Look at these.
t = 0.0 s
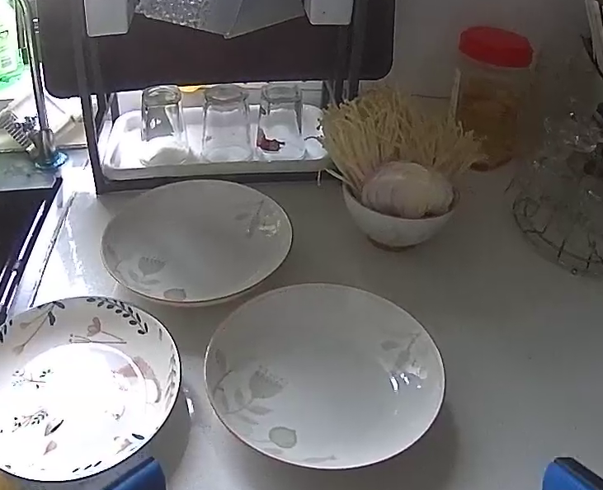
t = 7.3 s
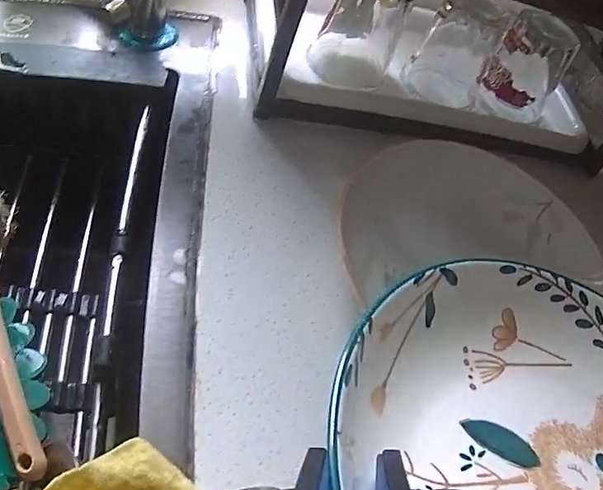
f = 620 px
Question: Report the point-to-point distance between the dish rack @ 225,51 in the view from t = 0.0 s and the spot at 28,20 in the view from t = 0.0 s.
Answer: 23.7 cm

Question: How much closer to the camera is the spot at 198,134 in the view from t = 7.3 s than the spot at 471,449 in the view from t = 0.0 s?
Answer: 6.4 cm

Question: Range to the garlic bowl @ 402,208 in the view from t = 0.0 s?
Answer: 57.7 cm

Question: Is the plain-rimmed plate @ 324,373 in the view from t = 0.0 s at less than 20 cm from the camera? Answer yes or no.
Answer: no

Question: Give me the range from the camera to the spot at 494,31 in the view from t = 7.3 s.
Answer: 44.5 cm

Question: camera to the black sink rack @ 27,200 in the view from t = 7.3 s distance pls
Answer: 41.8 cm

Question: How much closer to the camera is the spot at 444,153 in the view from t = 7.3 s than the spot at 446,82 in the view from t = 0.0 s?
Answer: 42.3 cm

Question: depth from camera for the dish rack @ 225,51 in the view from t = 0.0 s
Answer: 66.1 cm

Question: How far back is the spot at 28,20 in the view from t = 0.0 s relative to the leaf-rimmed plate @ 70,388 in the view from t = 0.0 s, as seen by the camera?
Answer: 15.3 cm

